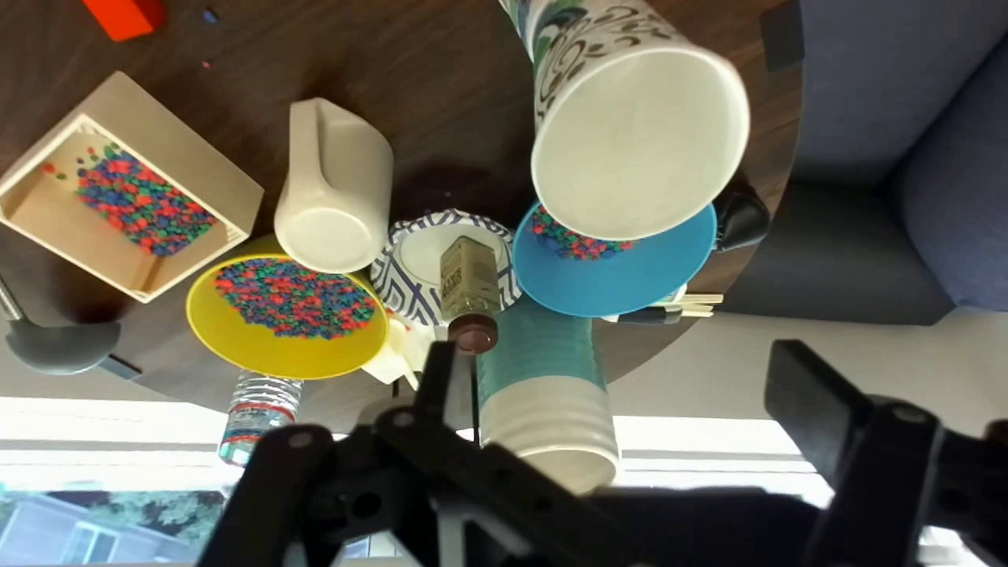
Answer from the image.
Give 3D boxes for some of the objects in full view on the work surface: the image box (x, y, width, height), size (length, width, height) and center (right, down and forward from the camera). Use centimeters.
white mug: [274, 98, 119, 175], [9.3, 7.5, 10.2], [-12.3, -8.2, 43.9] cm

